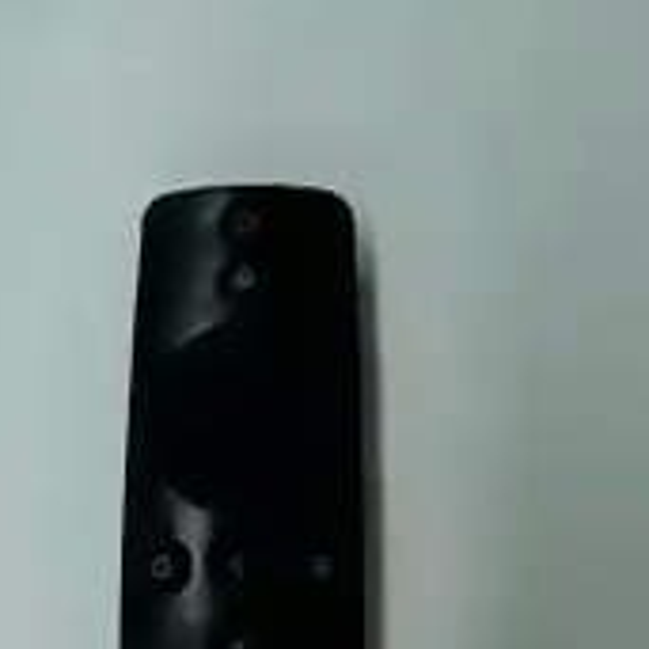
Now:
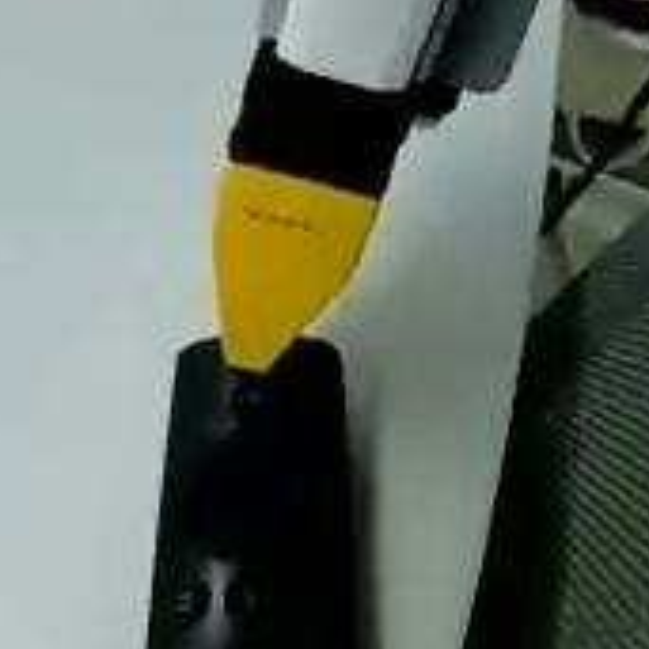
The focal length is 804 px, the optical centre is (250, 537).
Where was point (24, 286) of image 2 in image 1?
out of view
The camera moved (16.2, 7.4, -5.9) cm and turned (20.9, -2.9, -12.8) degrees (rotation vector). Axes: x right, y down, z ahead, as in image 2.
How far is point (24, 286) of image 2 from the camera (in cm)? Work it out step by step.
Match in image 1: out of view, so can't triangulate
Depth: about 20.7 cm
